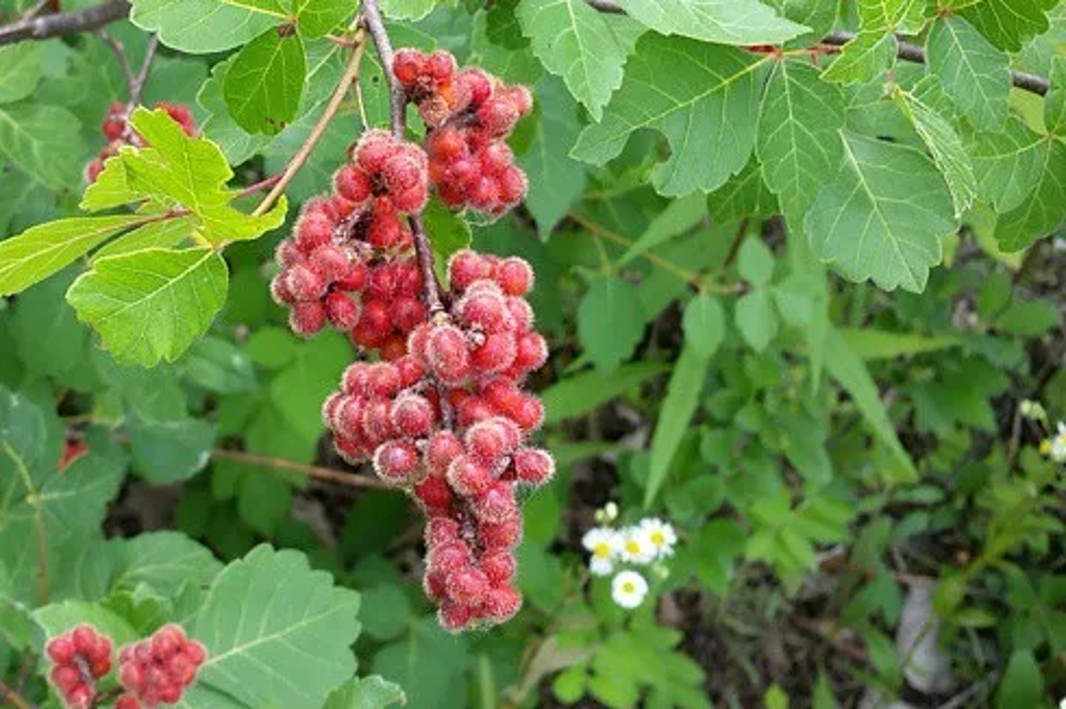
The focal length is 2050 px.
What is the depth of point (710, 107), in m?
0.338
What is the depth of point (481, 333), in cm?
28.1
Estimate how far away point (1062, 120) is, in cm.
34.4
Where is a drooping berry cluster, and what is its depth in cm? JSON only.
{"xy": [434, 329], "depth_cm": 27.7}
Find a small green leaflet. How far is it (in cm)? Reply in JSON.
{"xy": [5, 272], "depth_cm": 28.0}
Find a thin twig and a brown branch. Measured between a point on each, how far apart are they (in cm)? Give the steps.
Thin twig: pixel (316, 127), depth ~ 31.3 cm
Brown branch: pixel (823, 44), depth ~ 34.2 cm
Difference across the image ~ 8.5 cm
Depth difference = 34.2 - 31.3 = 2.9 cm
Straight-line distance = sqrt(difference across the image**2 + depth difference**2) = sqrt(8.5**2 + 2.9**2) = 9.0 cm
